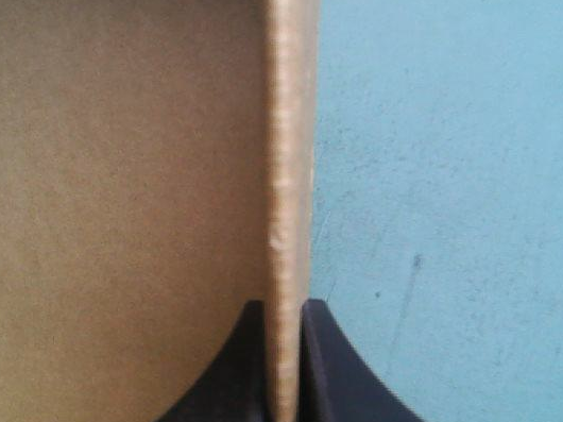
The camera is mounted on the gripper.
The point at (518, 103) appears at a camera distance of 39.6 cm.
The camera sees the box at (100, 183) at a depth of 16.0 cm.
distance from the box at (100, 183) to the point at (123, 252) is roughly 2.3 cm
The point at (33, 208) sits 16.5 cm from the camera.
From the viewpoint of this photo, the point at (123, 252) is 16.5 cm away.
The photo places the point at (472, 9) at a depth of 40.7 cm.
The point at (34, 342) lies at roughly 17.8 cm from the camera.
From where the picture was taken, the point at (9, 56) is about 15.4 cm away.
